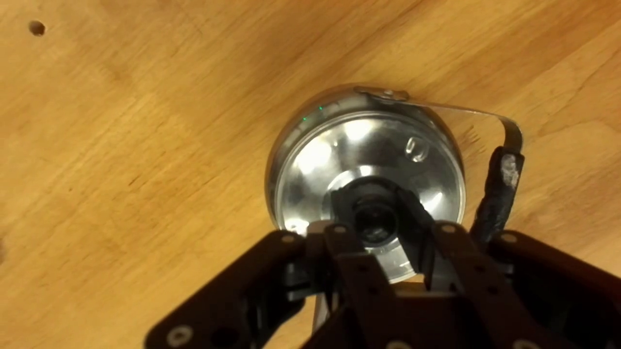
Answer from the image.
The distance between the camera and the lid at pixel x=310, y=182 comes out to 17.8 centimetres.
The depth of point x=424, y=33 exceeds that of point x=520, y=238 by 10.7 centimetres.
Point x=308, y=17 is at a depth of 22.3 centimetres.
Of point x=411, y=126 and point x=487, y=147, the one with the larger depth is point x=487, y=147.
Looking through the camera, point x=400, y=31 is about 22.6 centimetres away.
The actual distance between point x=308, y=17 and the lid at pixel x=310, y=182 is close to 11.2 centimetres.
